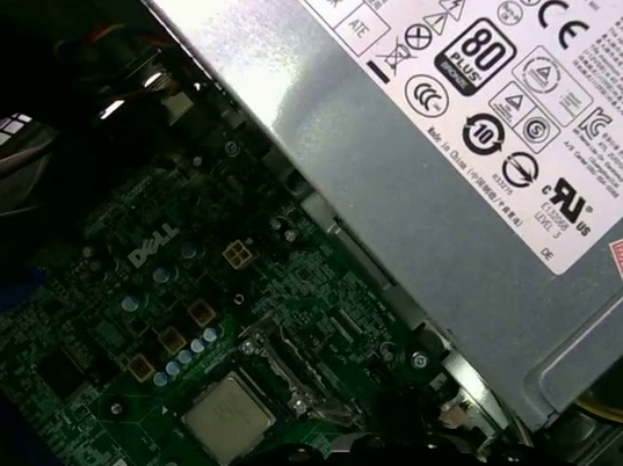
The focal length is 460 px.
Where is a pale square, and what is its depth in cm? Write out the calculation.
Location: (230, 417)
Opposite edges: (205, 396), (252, 447)
Apparent size = sqrt((252 - 205)**2 + (447 - 396)**2) = 69 px
True size ~ 3.1 cm
Depth = focal length * true size / apparent size = 460 * 3.1 / 69 = 20.7 cm
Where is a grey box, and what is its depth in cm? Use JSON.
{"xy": [484, 176], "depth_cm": 7.4}
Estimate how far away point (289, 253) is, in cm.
21.5
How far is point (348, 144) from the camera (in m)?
0.07
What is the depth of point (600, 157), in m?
0.07
